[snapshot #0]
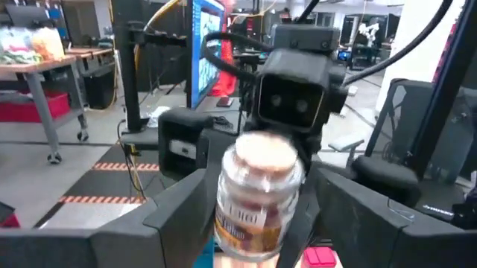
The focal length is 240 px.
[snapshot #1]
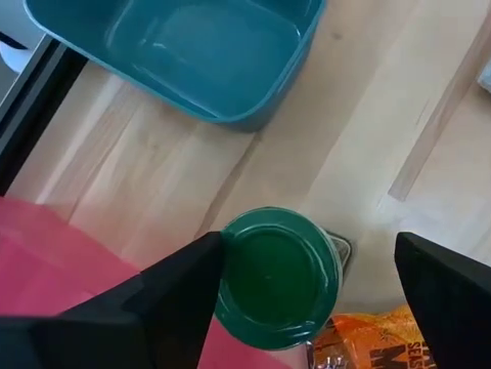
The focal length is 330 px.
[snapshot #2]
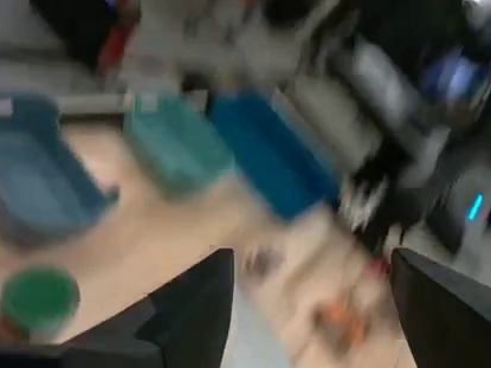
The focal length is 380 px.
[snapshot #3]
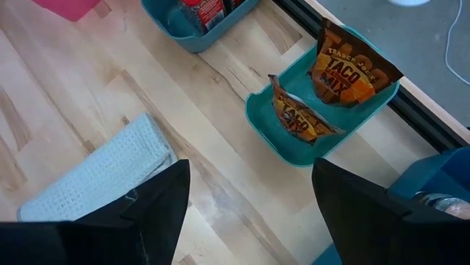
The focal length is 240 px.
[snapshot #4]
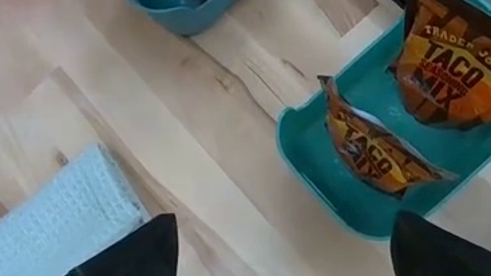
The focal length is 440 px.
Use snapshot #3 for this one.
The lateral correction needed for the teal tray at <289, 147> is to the right.
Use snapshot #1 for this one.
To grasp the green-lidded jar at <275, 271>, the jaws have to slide left.
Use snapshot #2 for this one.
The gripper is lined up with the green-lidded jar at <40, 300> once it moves 6.1 inches to the left and 3.3 inches down.
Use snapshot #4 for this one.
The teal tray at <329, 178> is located 8.4 inches from the end effector's fingertips.
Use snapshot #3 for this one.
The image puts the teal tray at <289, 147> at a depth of 12.2 inches.
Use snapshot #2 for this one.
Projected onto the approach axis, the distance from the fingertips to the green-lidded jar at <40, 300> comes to 3.9 inches.
